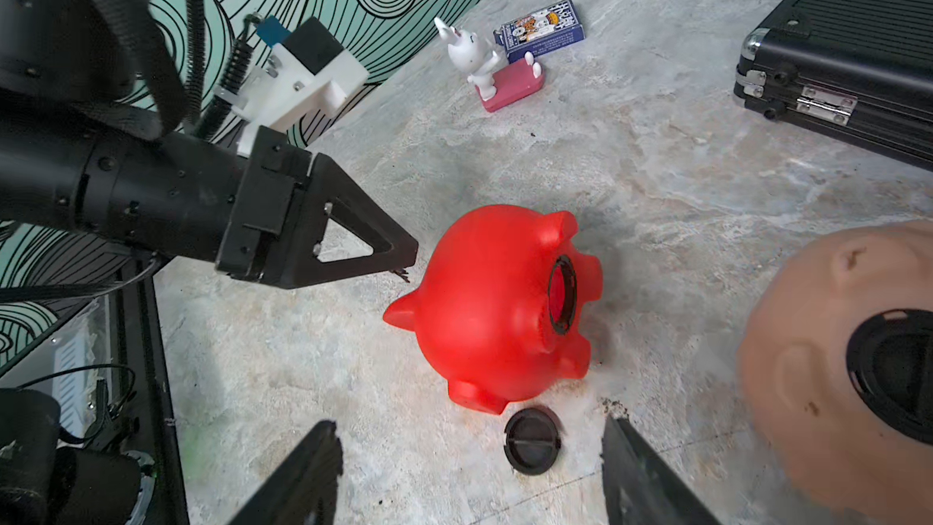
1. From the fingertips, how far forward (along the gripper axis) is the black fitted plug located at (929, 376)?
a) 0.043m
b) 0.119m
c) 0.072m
a
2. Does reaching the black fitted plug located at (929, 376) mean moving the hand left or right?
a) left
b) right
b
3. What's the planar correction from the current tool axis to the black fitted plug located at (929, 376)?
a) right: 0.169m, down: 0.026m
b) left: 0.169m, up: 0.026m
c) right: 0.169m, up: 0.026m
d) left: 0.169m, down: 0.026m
a
